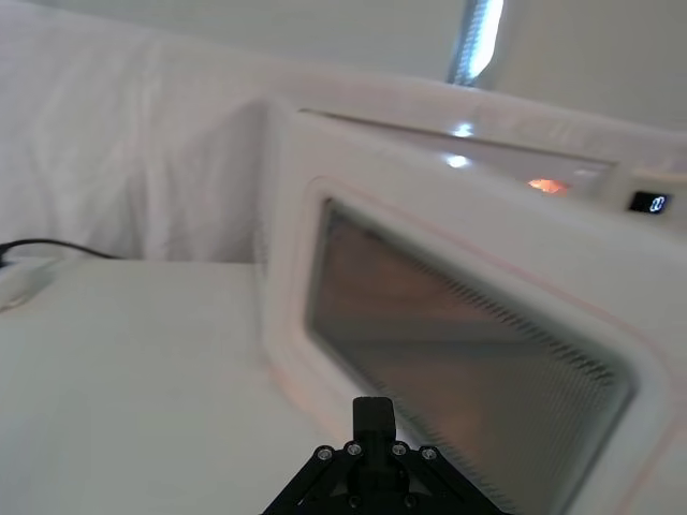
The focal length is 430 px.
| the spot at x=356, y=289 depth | 31.8 centimeters |
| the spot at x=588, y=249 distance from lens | 18.0 centimeters |
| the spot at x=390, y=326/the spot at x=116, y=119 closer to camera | The spot at x=390, y=326 |
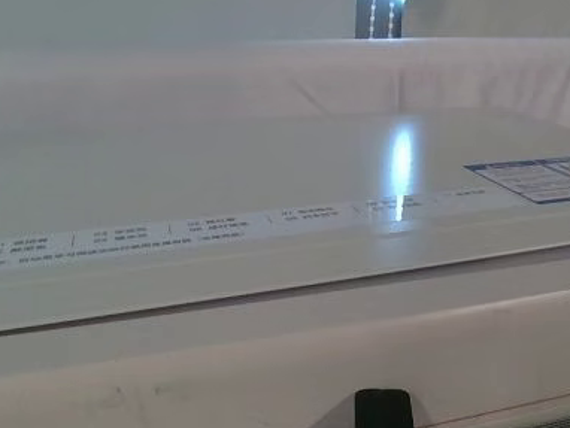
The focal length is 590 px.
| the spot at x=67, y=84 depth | 43.9 centimeters |
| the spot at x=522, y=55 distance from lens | 55.8 centimeters |
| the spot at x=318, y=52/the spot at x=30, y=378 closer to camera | The spot at x=30, y=378 |
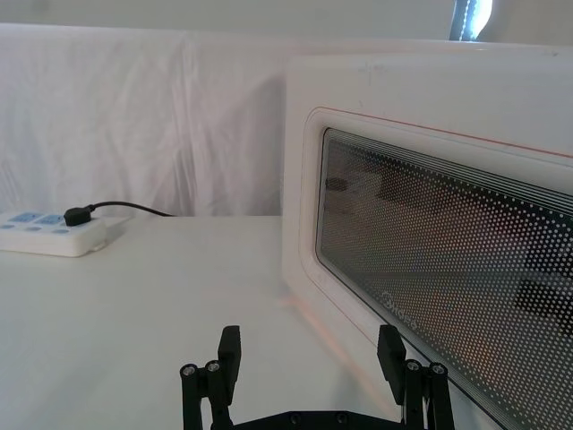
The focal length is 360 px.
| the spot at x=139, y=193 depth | 66.7 centimeters |
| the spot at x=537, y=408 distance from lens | 16.4 centimeters |
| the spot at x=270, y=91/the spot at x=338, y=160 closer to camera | The spot at x=338, y=160 |
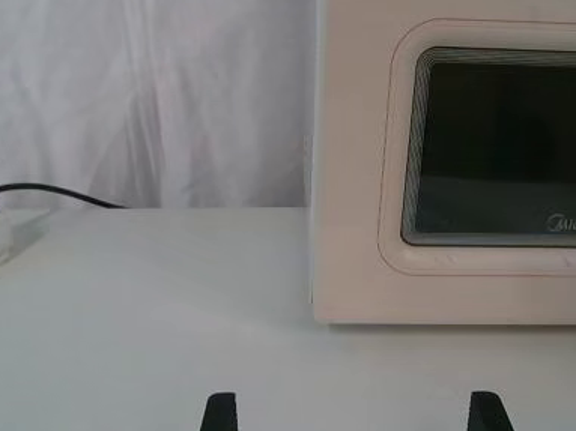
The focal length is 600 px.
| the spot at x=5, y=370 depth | 38.2 centimeters |
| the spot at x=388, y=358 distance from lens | 39.0 centimeters |
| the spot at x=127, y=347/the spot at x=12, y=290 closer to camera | The spot at x=127, y=347 |
